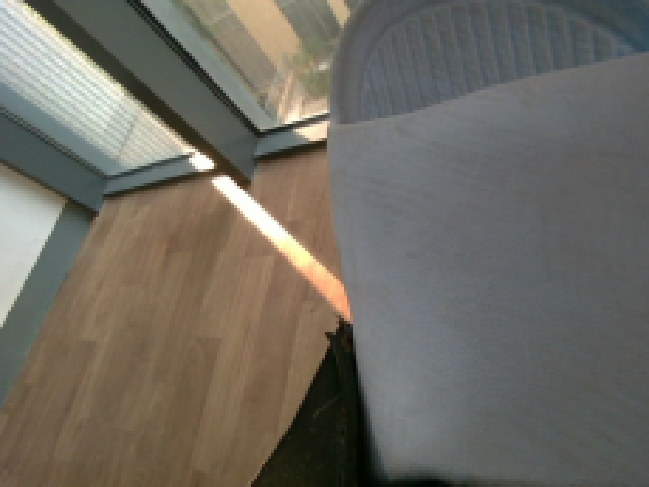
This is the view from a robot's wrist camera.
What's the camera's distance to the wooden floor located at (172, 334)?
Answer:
1135 millimeters
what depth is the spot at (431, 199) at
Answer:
73 millimeters
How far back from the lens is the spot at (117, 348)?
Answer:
1231 millimeters
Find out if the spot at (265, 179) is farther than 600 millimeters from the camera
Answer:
yes
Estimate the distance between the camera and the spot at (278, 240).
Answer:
1105 millimeters
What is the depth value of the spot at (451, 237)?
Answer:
70 millimeters
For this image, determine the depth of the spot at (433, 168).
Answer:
75 millimeters
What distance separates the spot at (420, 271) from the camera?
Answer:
70 millimeters
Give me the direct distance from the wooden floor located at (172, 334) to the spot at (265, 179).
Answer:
533 millimeters
